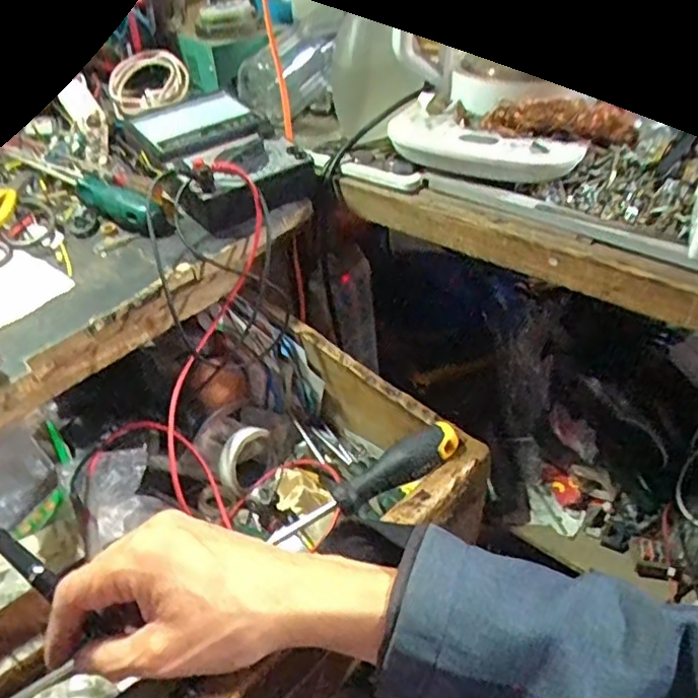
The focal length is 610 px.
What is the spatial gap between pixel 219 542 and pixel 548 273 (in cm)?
30.4

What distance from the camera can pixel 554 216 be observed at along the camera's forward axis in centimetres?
46.0

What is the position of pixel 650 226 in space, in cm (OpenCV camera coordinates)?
(21.7, -8.8, 43.9)

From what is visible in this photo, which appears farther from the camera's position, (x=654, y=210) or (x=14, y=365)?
(x=654, y=210)

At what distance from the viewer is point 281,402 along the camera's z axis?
557 mm

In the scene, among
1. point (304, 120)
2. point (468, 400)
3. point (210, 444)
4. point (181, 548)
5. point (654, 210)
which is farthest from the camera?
point (468, 400)

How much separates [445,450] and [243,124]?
1.117 feet

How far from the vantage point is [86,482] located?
1.604ft

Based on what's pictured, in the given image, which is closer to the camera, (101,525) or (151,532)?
(151,532)

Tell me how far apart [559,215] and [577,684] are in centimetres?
31.3

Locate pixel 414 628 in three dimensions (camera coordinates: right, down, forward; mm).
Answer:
(33, 140, 305)

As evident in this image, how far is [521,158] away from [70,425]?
0.454 m

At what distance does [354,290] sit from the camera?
65.3 cm

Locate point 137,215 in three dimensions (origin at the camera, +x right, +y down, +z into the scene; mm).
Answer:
(-173, -109, 499)

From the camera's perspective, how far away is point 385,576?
32.6 centimetres

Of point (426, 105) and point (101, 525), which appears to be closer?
point (101, 525)

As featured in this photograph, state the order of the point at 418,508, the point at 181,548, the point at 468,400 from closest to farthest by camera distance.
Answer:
the point at 181,548, the point at 418,508, the point at 468,400

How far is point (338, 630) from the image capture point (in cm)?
30.8

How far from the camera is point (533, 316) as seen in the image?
678 millimetres

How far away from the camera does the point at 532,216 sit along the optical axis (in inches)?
18.42

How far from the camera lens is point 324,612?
30.6 cm

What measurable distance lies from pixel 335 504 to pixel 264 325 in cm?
19.1

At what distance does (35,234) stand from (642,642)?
520mm
